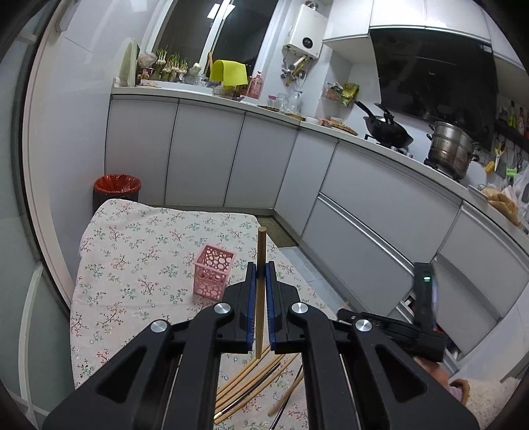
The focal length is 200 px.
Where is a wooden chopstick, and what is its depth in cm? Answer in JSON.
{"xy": [280, 370], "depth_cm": 31.6}
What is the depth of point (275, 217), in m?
1.619
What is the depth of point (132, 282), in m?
0.395
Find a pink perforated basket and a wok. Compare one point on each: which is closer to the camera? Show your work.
Pink perforated basket: at (214, 262), depth ≈ 47.8 cm
Wok: at (388, 132), depth ≈ 91.8 cm
Compare the depths: 47.8 < 91.8
Closer to the camera: pink perforated basket
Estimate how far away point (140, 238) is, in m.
0.529
